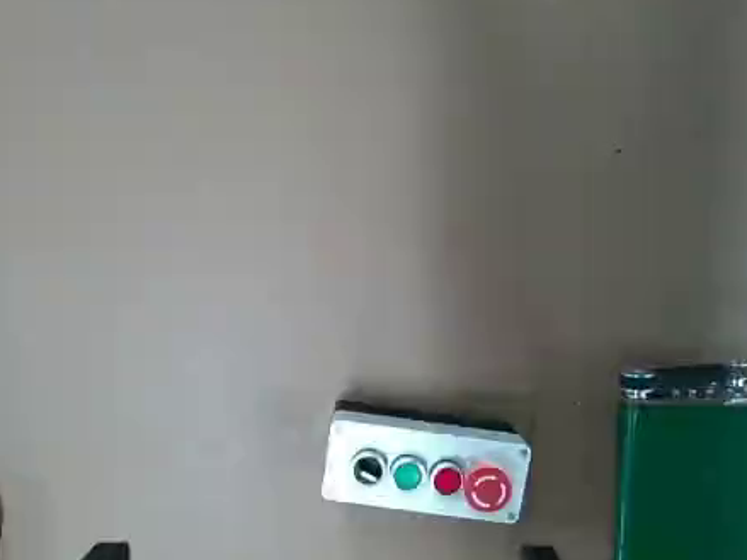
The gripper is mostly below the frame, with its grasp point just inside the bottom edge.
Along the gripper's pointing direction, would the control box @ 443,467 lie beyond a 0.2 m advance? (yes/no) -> yes
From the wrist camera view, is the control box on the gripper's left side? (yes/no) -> no
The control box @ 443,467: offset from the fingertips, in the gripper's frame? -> right: 0.066 m / down: 0.103 m / forward: 0.383 m
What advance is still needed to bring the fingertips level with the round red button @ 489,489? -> 0.371 m
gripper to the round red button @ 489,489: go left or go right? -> right
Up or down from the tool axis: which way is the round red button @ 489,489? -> down
